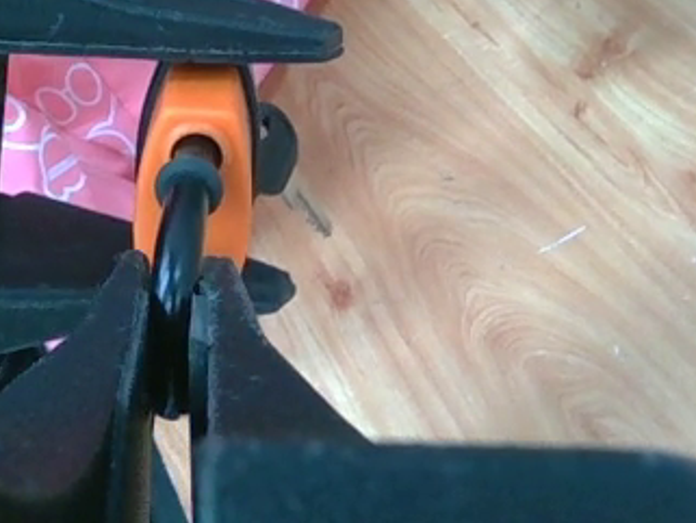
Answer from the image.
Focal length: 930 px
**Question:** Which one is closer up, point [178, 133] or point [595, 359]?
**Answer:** Point [178, 133]

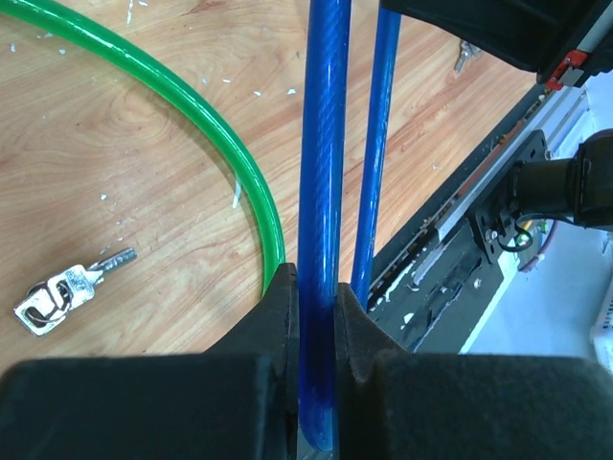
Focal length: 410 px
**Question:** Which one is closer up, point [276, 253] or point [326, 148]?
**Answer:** Point [326, 148]

